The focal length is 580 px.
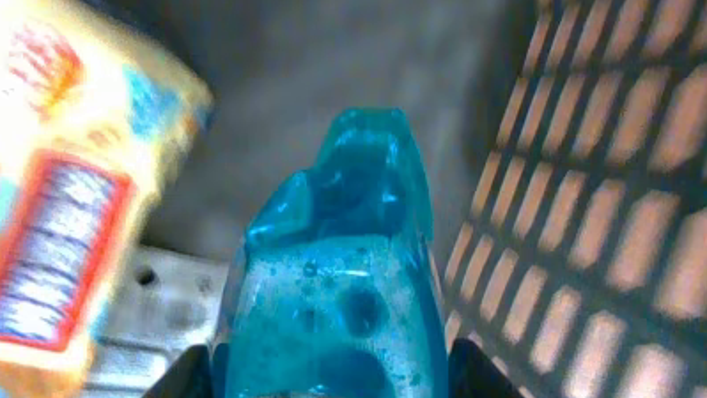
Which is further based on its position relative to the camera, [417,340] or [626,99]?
[626,99]

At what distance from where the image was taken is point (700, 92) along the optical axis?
15.8cm

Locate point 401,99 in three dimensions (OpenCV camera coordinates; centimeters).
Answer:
(2.4, -5.0, 28.9)

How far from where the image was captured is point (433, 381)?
8.0 centimetres

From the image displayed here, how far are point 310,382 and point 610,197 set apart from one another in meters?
0.140

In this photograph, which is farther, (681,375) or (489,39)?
(489,39)

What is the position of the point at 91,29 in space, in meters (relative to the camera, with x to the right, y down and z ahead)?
(-0.098, -0.063, 0.208)

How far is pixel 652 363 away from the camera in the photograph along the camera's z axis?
0.145 metres

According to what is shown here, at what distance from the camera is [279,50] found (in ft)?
0.924

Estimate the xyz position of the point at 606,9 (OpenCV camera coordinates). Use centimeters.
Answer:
(9.6, -7.2, 21.6)

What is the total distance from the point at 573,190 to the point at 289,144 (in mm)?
140

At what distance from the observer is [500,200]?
256mm

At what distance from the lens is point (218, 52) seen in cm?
27.9

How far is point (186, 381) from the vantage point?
0.078 metres

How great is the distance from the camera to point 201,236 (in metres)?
0.291

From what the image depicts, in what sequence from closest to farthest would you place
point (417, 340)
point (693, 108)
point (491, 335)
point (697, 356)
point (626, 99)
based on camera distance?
point (417, 340)
point (697, 356)
point (693, 108)
point (626, 99)
point (491, 335)

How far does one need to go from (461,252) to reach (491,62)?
9.6cm

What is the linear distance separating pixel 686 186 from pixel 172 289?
0.225 meters

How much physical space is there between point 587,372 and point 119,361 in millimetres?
207

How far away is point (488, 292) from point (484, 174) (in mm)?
65

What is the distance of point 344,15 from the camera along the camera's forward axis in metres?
0.281

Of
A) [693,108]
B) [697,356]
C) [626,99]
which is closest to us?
[697,356]

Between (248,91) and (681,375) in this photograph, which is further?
(248,91)
